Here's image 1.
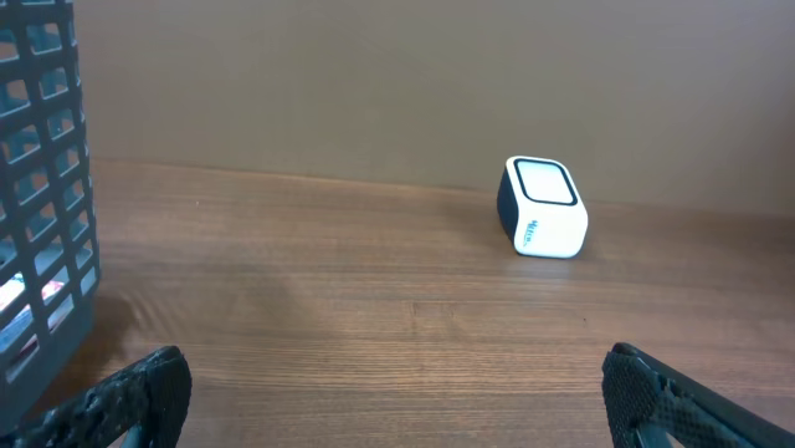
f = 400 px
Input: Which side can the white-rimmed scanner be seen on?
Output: right
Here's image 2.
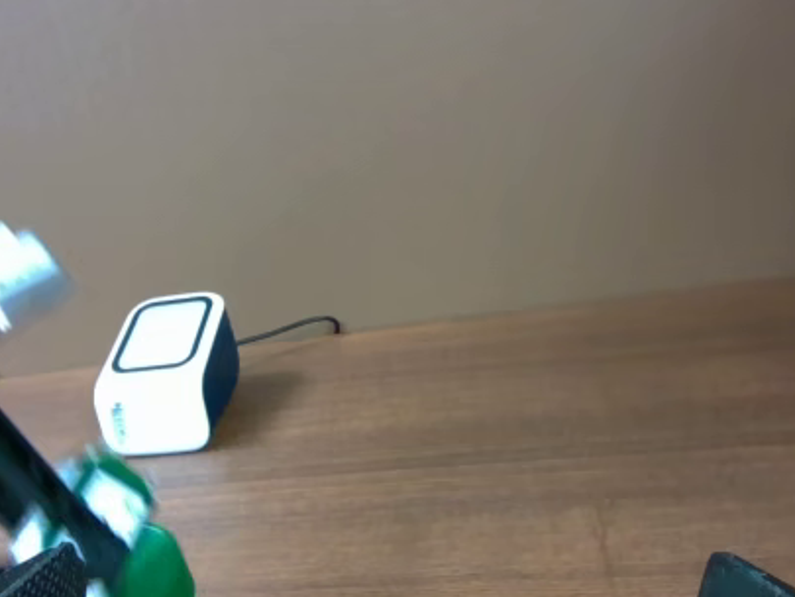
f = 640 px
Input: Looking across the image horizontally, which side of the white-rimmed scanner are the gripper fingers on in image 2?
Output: right
